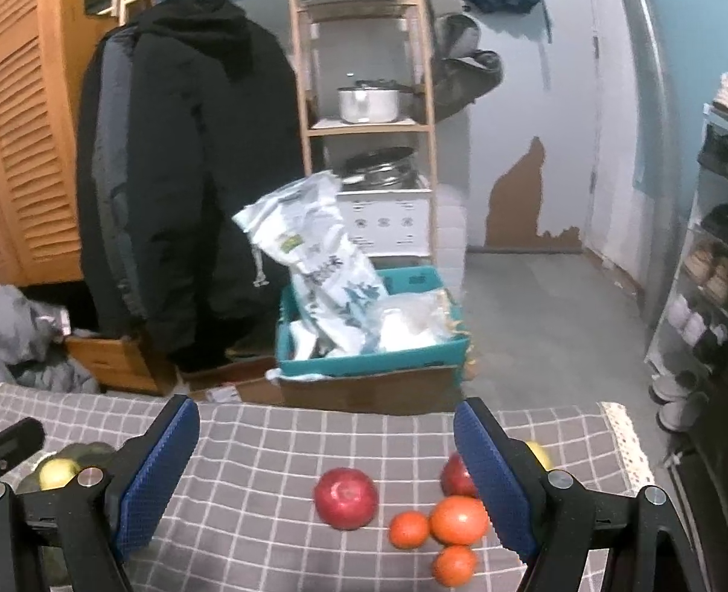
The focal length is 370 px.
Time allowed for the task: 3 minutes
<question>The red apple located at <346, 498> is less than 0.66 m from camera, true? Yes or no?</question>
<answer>yes</answer>
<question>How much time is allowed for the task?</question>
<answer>3 minutes</answer>
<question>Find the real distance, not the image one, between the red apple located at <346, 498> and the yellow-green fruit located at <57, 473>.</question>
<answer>0.393 m</answer>
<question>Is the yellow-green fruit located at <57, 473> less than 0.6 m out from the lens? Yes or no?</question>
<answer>yes</answer>
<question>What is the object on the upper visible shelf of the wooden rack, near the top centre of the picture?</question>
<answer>A silver cooking pot</answer>
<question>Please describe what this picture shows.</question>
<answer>The picture shows several fruits on a grey checked cloth between two dark gripper arms with blue pads, with coats, a shelf, a teal basket and a shoe rack in the background.</answer>
